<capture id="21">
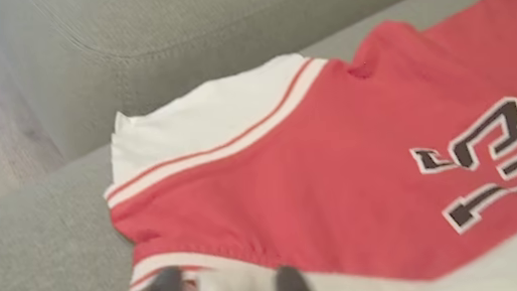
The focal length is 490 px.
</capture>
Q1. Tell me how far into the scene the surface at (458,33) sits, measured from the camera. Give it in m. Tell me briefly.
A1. Around 0.341 m.

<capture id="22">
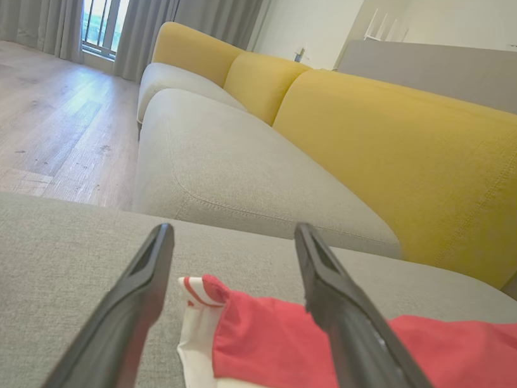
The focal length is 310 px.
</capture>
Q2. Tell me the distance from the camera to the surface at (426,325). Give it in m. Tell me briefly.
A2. 0.268 m.

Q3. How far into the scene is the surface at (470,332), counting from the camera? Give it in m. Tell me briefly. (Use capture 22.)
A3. Around 0.289 m.

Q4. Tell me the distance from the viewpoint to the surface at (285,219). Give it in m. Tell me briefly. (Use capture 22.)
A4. 0.565 m, roughly.

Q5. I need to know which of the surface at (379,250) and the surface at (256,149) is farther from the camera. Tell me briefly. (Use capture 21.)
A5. The surface at (256,149).

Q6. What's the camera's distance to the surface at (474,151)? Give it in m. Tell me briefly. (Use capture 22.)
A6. Estimated at 0.693 m.

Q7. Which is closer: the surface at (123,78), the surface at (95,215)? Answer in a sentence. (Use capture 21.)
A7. Pretty sure it's the surface at (95,215).

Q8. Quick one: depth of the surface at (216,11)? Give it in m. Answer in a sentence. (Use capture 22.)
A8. It's about 3.179 m away.

